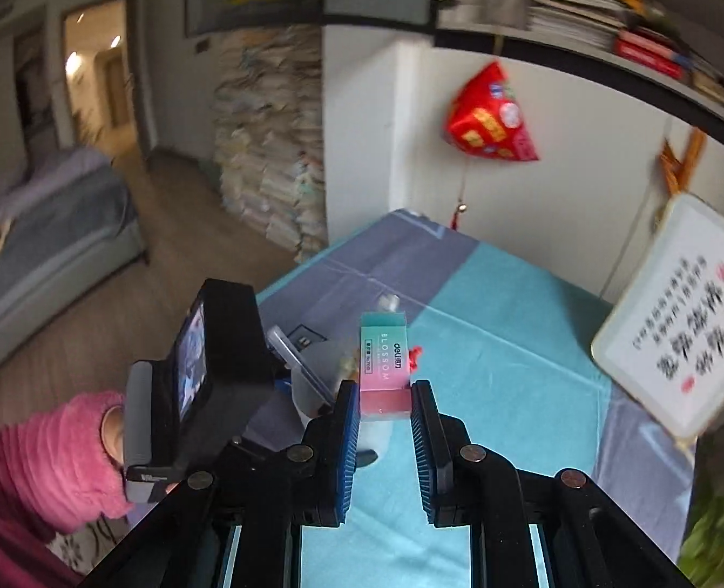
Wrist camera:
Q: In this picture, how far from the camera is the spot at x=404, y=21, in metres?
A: 0.475
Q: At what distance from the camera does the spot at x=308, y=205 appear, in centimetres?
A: 116.1
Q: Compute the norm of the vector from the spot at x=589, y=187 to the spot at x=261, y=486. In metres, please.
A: 0.671
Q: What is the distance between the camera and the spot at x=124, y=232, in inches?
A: 45.0
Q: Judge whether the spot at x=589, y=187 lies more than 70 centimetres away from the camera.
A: No.
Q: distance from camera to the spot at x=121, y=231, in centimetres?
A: 112.7
